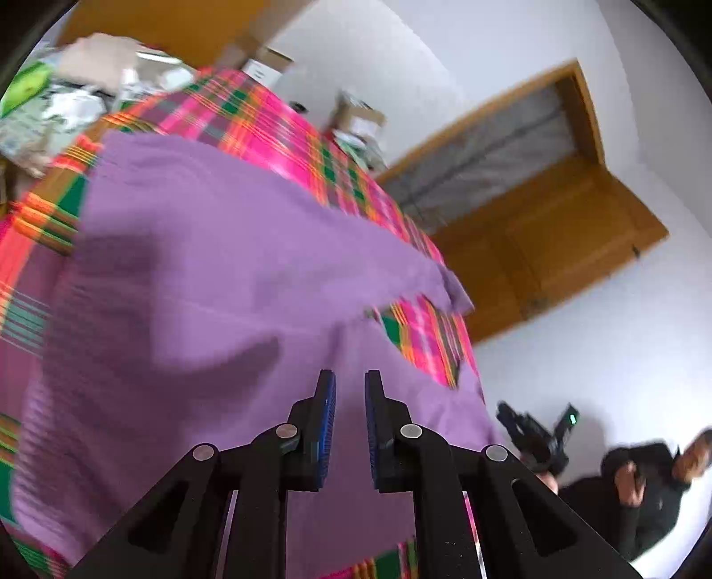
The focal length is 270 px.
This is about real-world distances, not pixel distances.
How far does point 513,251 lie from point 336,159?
4.759 feet

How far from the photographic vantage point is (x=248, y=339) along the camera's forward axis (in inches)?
7.01

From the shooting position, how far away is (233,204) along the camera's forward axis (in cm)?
21.7

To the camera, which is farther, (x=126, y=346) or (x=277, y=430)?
(x=126, y=346)

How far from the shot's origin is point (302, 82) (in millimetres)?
964

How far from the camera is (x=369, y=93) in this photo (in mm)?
1041

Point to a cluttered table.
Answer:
(49, 107)

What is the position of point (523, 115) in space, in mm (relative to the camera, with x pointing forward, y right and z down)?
(1244, 1134, -1282)

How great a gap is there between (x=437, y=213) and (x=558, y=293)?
1.138m

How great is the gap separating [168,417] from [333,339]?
0.157 m

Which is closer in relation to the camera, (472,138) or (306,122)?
(306,122)

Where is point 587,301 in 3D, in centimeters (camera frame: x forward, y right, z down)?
(118.2, 136.9, -2.8)

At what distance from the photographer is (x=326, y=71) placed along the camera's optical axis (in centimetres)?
92.9

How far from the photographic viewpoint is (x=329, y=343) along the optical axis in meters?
0.239

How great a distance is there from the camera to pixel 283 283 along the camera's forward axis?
0.232m

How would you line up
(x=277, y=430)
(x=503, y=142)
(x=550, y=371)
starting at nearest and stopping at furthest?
(x=277, y=430) → (x=550, y=371) → (x=503, y=142)

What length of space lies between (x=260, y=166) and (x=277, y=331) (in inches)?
8.66

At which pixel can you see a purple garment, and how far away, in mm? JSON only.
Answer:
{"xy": [213, 276], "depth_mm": 175}

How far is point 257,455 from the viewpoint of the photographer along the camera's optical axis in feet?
0.214
